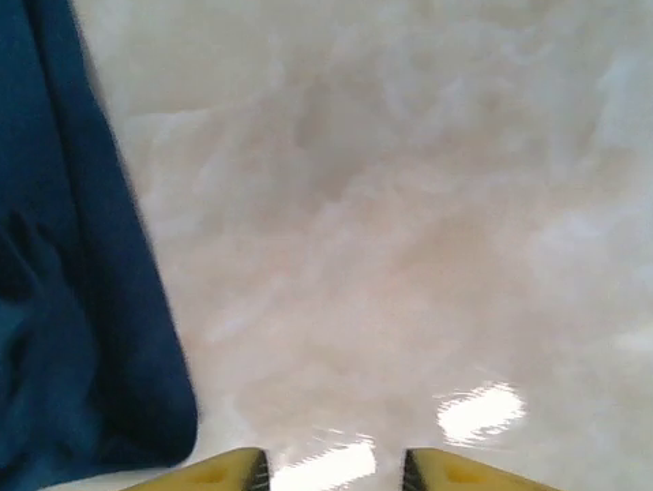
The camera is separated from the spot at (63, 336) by 15.1 cm.
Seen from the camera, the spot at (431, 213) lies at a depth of 15.4 cm.
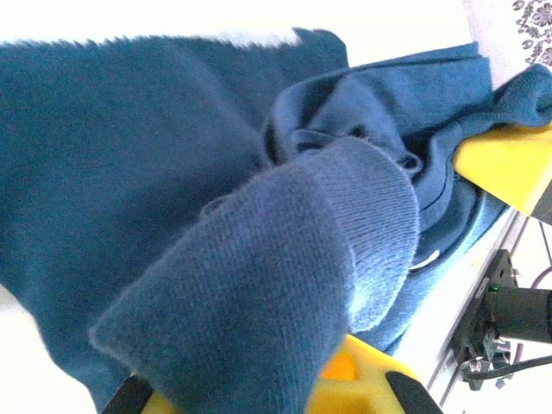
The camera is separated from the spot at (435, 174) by 13.4 cm.
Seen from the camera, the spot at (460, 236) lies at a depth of 15.0 cm.
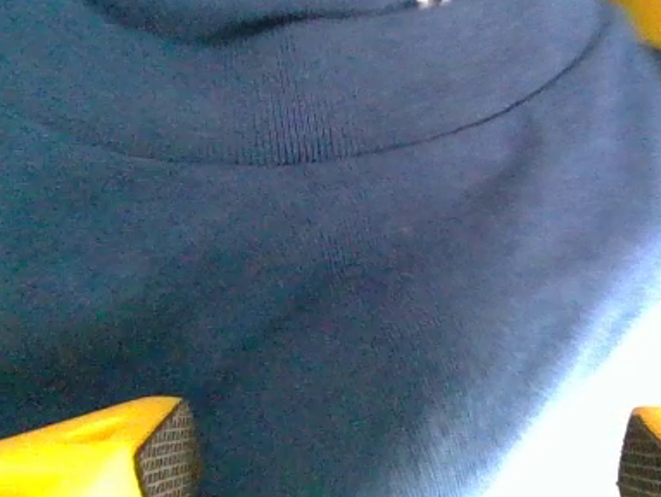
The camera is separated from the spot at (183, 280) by 12.9 cm.
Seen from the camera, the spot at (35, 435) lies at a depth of 8.5 cm.
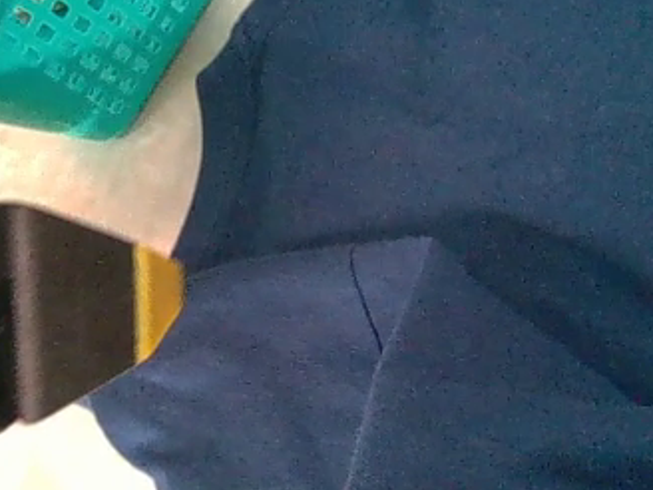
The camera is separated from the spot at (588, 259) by 23.9 cm.
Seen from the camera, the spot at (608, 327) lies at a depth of 23.0 cm.
